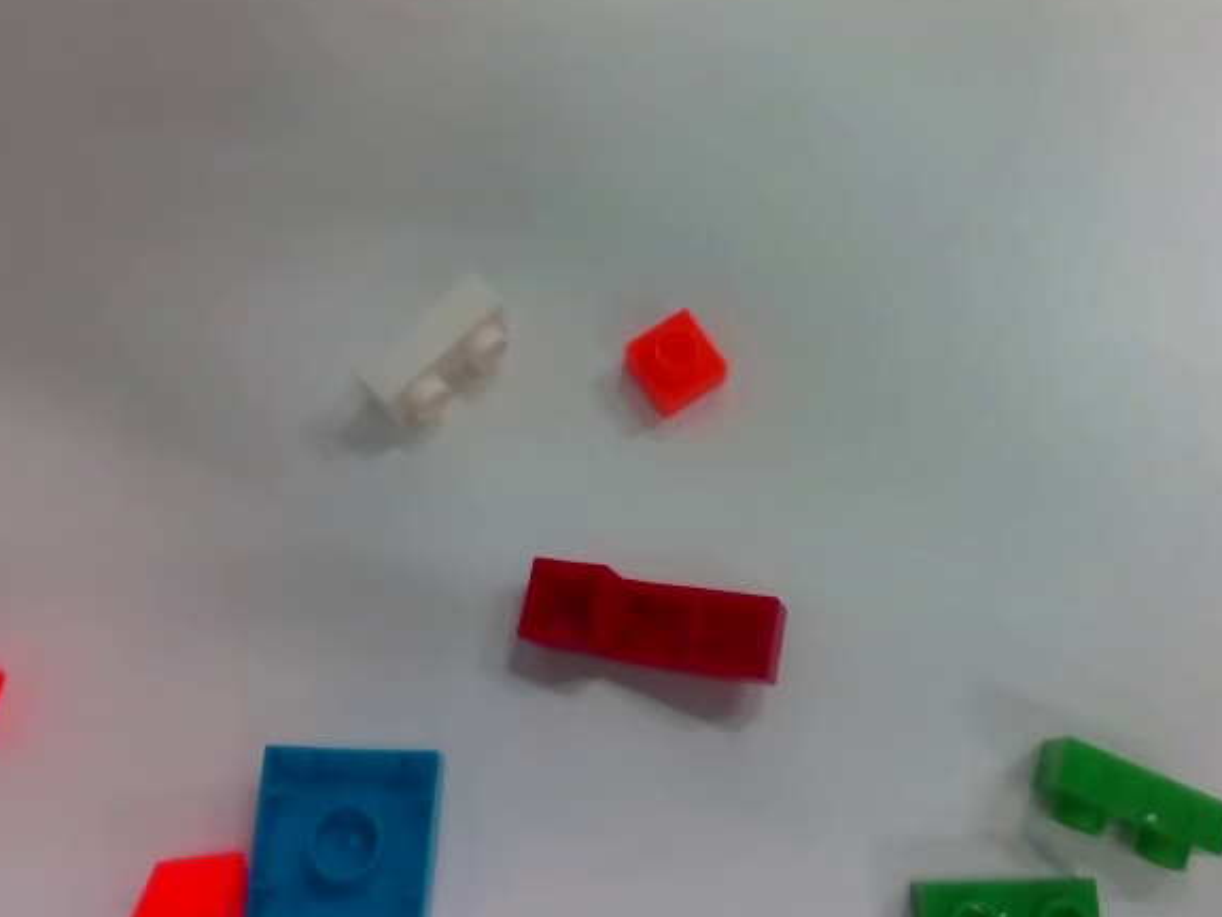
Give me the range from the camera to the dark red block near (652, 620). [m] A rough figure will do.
Roughly 0.25 m from the viewpoint.
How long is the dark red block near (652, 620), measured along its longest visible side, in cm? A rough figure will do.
It measures roughly 5 cm.
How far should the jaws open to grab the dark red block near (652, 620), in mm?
Approximately 16 mm.
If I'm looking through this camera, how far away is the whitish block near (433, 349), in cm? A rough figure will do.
About 26 cm.
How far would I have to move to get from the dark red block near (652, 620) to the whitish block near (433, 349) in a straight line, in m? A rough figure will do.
The distance is about 0.07 m.
